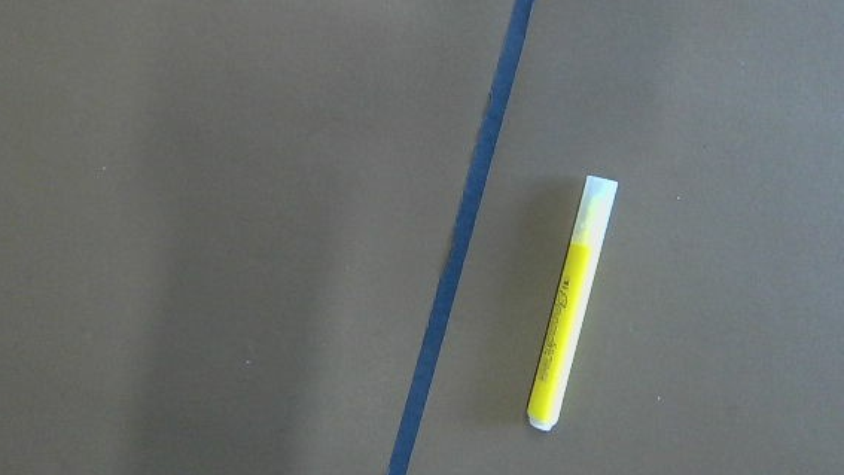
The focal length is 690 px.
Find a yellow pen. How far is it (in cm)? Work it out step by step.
Position in the image: (570, 304)
Edge pixels: (538, 428), (601, 178)
Span in pixels = sqrt((601 - 538)^2 + (428 - 178)^2) = 258 px
Actual span ≈ 13.2 cm
Depth = focal length * actual span / span in pixels = 690 * 13.2 / 258 = 35.3 cm
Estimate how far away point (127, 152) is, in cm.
37.5
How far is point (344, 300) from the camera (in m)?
0.369
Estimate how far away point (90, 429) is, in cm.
37.9
